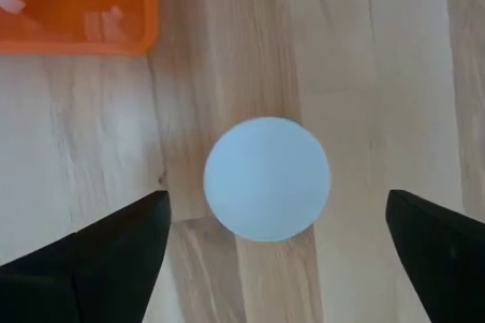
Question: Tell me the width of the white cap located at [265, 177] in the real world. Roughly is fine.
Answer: 45 millimetres.

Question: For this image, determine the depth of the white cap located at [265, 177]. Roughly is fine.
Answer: 123 millimetres.

